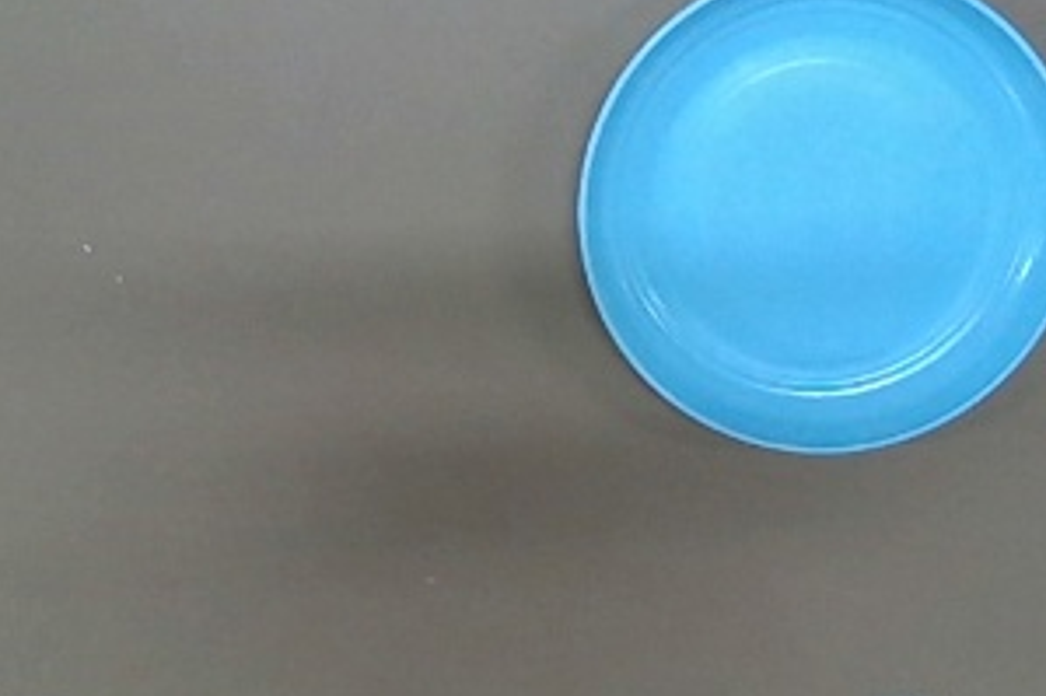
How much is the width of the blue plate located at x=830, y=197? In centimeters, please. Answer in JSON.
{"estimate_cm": 19.6}

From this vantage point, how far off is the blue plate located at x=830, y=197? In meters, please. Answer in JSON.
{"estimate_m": 0.546}

